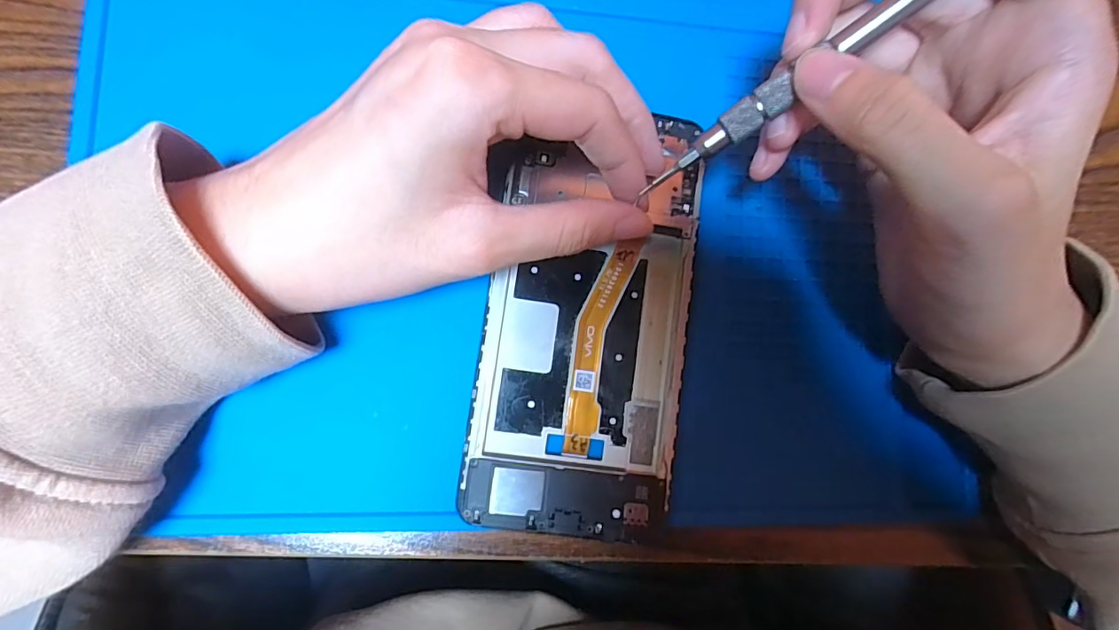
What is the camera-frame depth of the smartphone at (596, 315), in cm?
18.1
